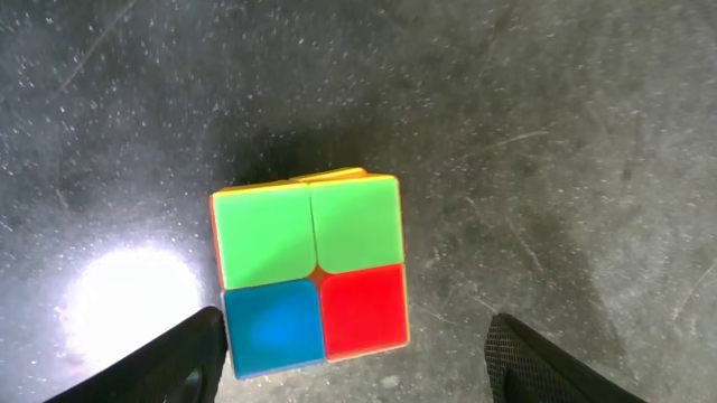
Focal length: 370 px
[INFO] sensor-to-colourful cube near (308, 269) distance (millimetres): 95
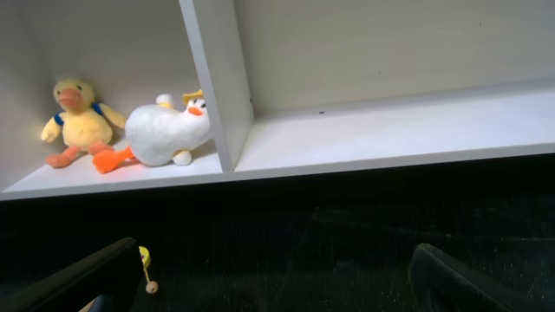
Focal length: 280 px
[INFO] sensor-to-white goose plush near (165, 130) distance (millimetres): 330
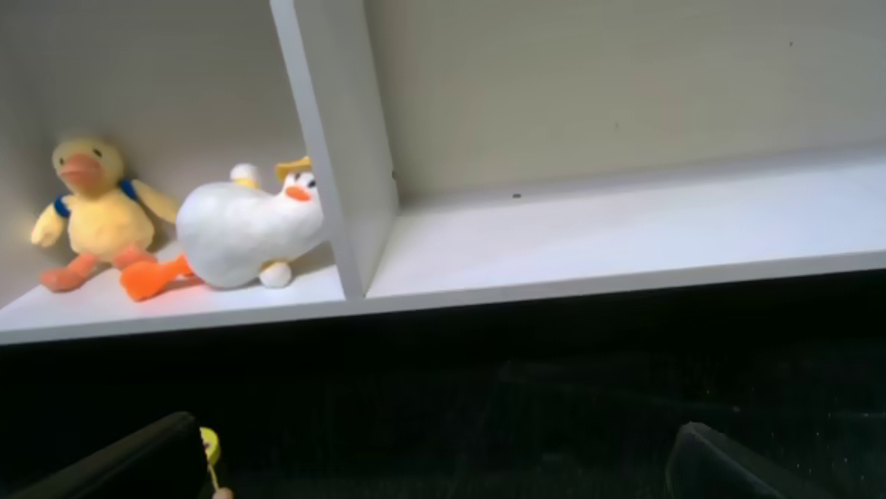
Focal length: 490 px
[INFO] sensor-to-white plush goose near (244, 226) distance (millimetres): 330
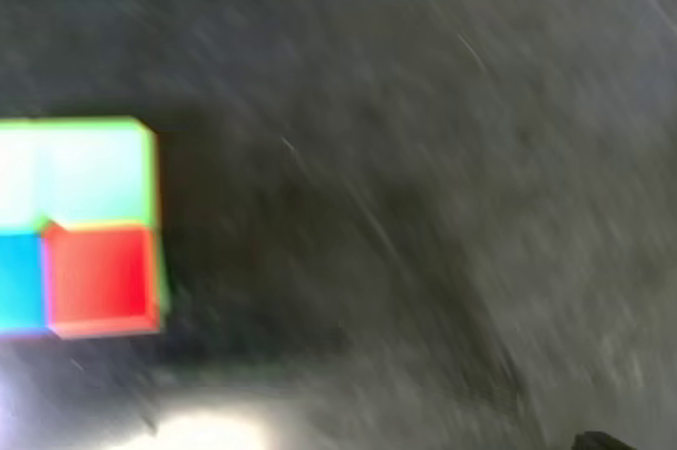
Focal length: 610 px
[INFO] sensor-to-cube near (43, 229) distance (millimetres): 141
